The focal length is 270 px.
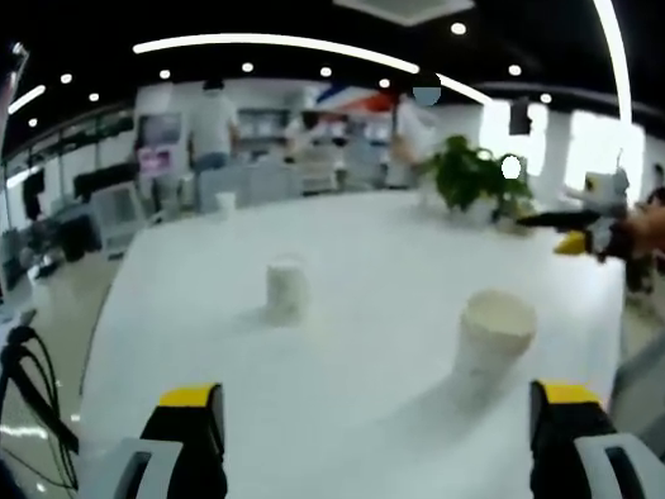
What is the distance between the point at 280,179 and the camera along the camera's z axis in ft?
3.856

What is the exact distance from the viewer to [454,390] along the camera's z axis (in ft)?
0.786

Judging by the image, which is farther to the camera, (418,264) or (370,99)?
(370,99)

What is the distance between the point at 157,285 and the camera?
467mm

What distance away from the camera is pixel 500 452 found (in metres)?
0.156

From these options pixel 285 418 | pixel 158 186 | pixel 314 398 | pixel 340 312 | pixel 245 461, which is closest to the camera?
pixel 245 461

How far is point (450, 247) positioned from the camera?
0.638m

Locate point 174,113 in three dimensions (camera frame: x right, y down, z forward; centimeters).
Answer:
(-173.7, -146.7, 225.4)

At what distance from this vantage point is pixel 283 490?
5.83 inches

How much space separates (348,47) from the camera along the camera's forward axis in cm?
309.2

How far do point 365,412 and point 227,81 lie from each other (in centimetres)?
546.9

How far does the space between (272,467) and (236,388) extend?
0.105 meters

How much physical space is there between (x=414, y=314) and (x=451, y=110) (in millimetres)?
7137

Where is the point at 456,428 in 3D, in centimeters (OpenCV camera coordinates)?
(11.3, 17.0, 19.4)

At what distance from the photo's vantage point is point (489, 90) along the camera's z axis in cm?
463.3

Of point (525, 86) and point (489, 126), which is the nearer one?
point (525, 86)

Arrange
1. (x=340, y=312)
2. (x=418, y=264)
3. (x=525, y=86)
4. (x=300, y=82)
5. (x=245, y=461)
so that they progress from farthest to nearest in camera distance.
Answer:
(x=300, y=82) > (x=525, y=86) > (x=418, y=264) > (x=340, y=312) > (x=245, y=461)

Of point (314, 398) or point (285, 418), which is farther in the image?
point (314, 398)

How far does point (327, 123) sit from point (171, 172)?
359.3cm

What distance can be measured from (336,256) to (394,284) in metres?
0.163

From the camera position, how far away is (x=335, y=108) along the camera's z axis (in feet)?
16.945

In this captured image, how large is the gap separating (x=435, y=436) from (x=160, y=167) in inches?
123.05

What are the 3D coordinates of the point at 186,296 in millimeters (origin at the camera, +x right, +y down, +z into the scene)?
(-265, 79, 429)
